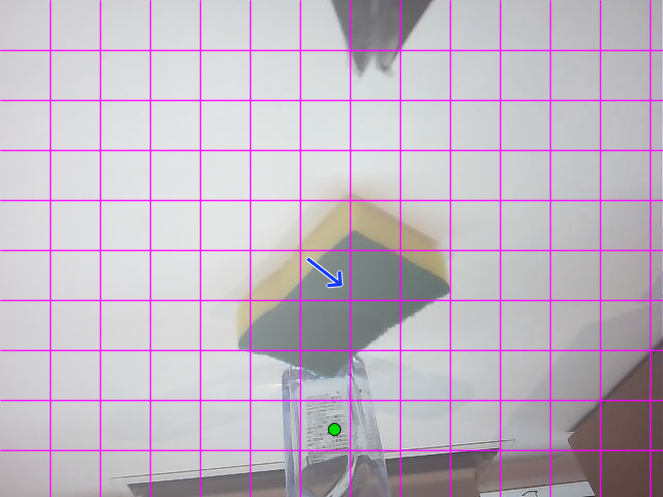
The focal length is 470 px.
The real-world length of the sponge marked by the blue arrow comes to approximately 10.8 cm.
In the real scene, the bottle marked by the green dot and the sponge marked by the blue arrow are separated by 10.6 cm, point to point.
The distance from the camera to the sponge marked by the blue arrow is 23.9 cm.
